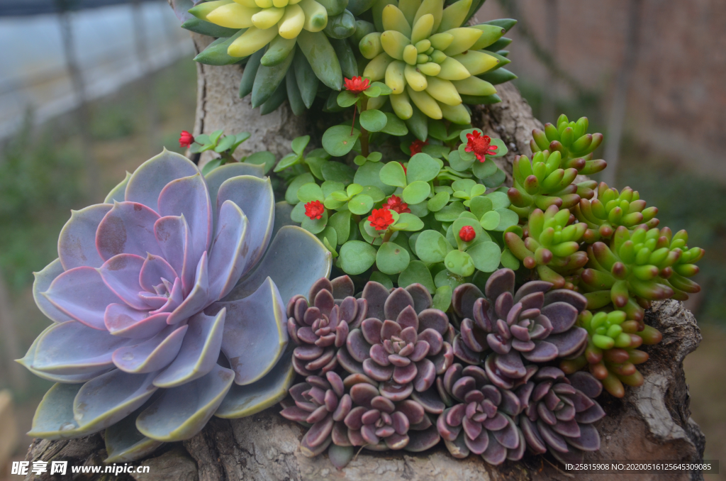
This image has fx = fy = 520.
How long is the cluster of purple rosettes, measured along its longest visible side (mm)?
113 mm
Quick one: depth of the cluster of purple rosettes (mm)?
193 mm
What's the actual width across the maroon succulent rosette near 516,325 (mm)?
46 mm
Jaw opening for the pointed succulent leaf near 288,265 (mm)?
27 mm
The purple echeveria rosette near 169,307 — how wide is it in reality (mm)?
131 mm
What's the 3D distance the pointed succulent leaf near 288,265 to the maroon succulent rosette near 516,325 (mm)?
97 mm
I want the one farther from the camera, the pointed succulent leaf near 288,265 or the maroon succulent rosette near 516,325.
the pointed succulent leaf
